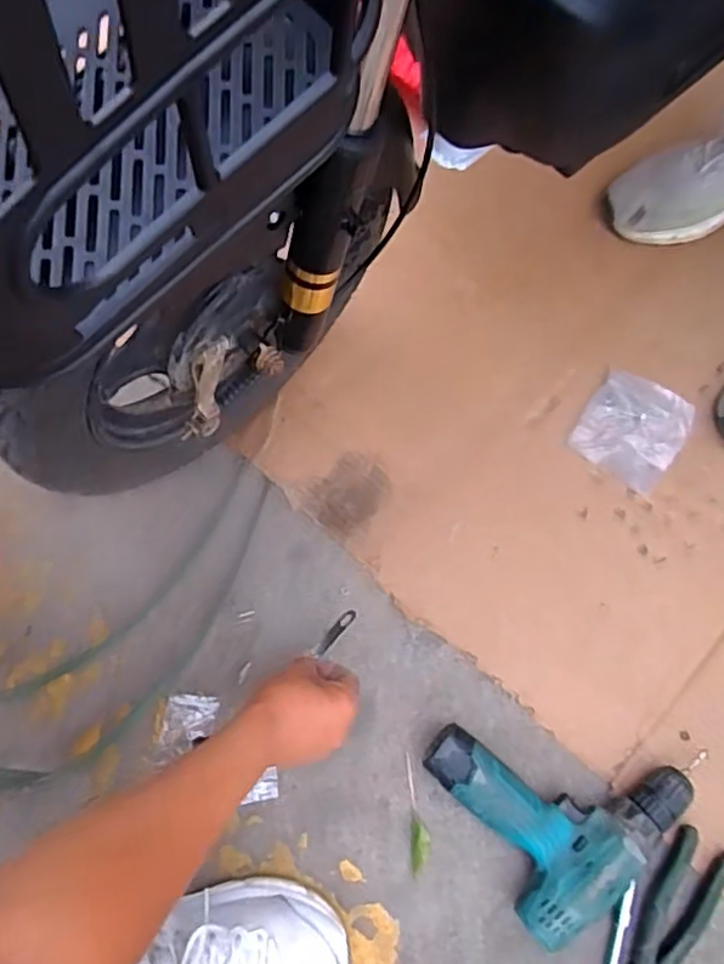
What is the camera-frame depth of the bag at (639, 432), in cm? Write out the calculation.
Opposite edges: (659, 384), (603, 471)
True size across the view ≈ 10.6 cm
Size in the image = √((659 - 603)² + (471 - 384)²) = 103 px
Focal length ≈ 710 px
Depth = focal length · true size / size in the image = 710 · 10.6 / 103 = 73.1 cm
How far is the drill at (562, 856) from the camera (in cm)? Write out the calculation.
Opposite edges: (435, 737), (680, 963)
True size across the view ≈ 29.4 cm
Size in the image = √((680 - 435)² + (963 - 737)²) = 333 px
Depth = focal length · true size / size in the image = 710 · 29.4 / 333 = 62.7 cm
